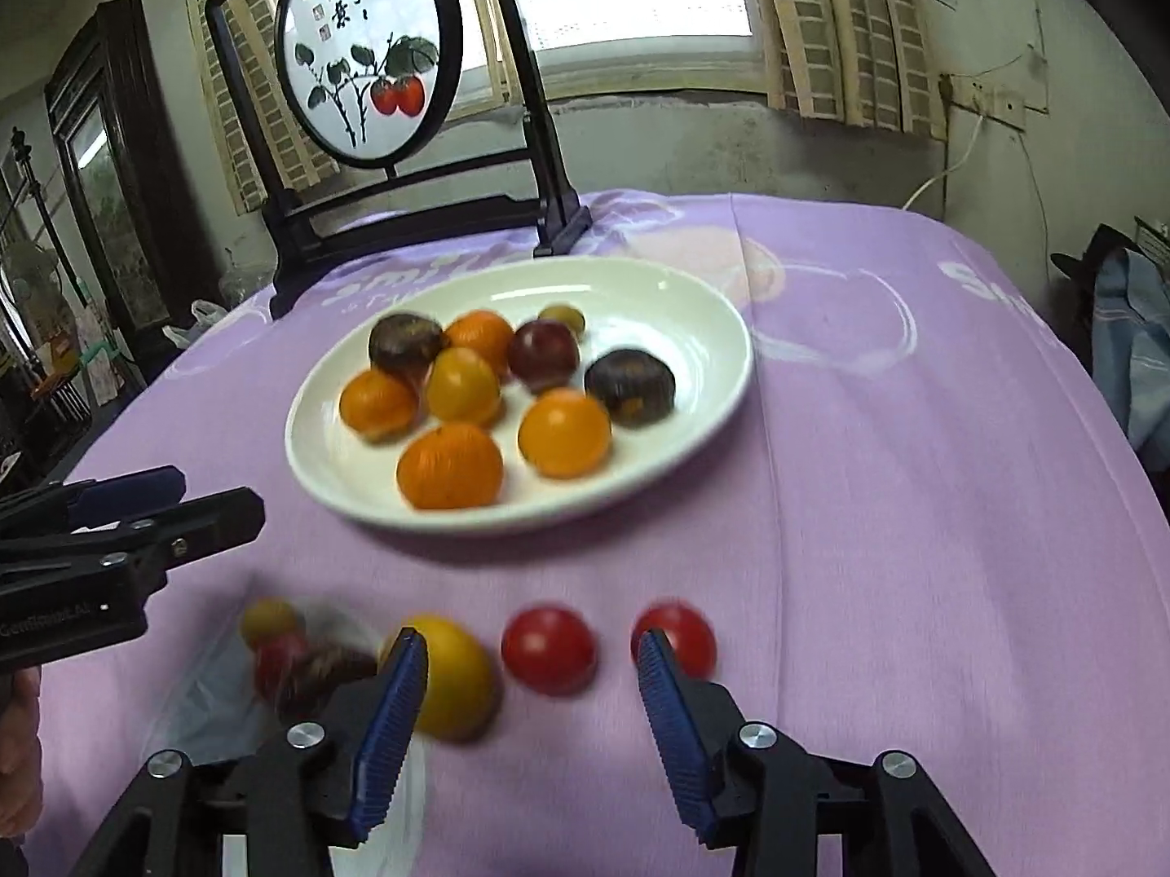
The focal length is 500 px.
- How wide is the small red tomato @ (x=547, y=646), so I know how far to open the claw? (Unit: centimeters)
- 3.0 cm.
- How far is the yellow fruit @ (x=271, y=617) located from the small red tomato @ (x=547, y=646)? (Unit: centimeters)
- 11.8 cm.
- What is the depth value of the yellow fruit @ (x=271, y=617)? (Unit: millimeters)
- 185 mm.
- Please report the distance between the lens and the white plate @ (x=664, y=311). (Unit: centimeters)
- 28.8 cm.
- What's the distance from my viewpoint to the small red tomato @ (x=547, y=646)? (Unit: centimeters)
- 14.9 cm.
